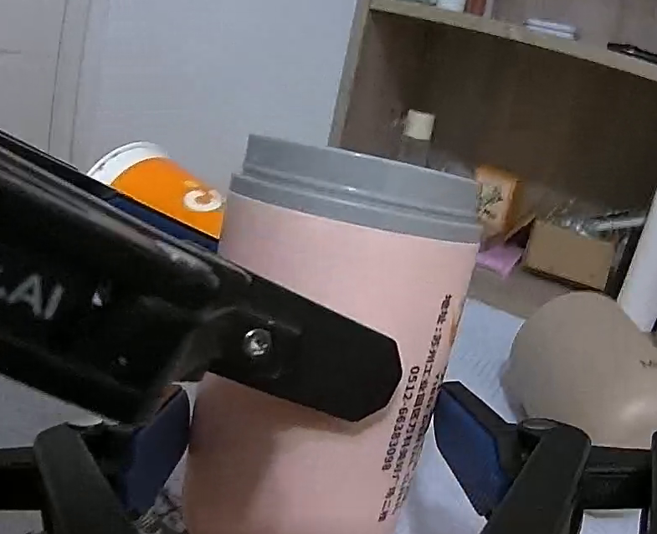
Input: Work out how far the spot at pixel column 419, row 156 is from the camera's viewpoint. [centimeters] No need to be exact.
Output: ~91 centimeters
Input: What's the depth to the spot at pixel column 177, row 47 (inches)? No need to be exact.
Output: ~52 inches
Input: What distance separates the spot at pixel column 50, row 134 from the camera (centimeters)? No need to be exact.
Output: ~141 centimeters
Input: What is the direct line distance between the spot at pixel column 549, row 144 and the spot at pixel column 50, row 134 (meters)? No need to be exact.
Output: ~1.15 meters
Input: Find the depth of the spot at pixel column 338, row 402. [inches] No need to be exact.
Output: ~4 inches
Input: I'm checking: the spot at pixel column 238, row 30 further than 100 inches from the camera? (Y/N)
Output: N
